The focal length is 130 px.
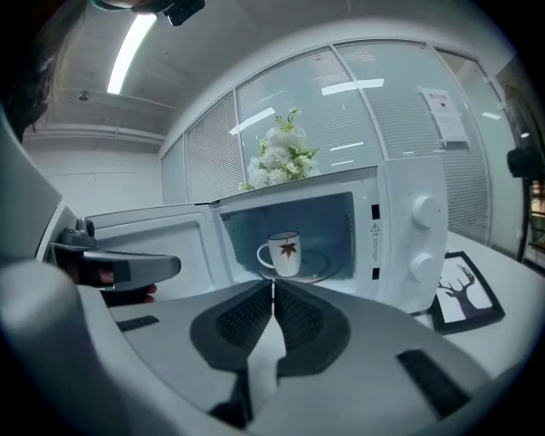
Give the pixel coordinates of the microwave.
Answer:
[409, 255]

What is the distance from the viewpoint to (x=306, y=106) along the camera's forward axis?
78.3cm

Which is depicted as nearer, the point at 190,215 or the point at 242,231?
the point at 190,215

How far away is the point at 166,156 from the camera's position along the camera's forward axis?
1916 millimetres

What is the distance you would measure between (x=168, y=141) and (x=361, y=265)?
3088mm

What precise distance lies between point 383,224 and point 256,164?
0.824 feet

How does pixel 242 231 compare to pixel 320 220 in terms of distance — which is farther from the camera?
pixel 320 220

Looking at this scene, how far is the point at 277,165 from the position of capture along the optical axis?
0.229 meters

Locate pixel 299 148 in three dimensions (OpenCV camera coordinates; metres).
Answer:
(0.050, -0.125, 0.217)

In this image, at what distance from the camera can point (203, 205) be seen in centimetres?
26.6

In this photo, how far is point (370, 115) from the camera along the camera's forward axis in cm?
60.2

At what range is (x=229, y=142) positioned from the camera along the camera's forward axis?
1.163m

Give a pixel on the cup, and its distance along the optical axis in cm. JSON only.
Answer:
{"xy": [284, 254], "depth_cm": 26.7}

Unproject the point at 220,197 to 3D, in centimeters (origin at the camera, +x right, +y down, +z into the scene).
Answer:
(-54.0, -20.4, 129.4)

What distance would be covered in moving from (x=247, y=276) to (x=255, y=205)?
0.205 m

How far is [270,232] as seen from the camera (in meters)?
0.530

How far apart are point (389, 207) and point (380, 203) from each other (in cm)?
1.7

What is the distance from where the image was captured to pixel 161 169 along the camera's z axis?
2.086 meters
